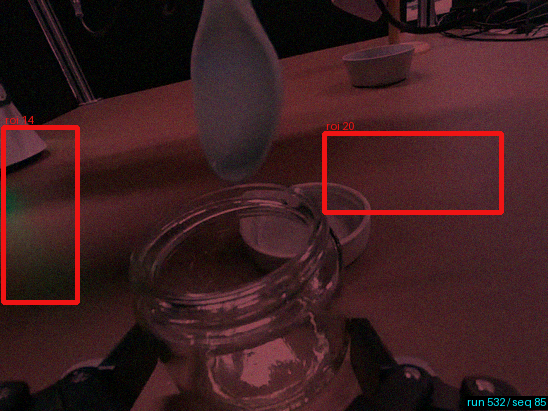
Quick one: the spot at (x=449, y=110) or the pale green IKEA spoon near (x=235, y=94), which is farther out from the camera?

spot at (x=449, y=110)

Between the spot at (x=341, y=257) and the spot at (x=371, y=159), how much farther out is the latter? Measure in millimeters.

143

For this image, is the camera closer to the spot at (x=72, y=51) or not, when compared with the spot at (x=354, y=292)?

no

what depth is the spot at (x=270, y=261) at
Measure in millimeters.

189

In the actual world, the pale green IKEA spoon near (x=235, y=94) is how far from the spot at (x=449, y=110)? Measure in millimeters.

293

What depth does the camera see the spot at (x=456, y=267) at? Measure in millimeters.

180

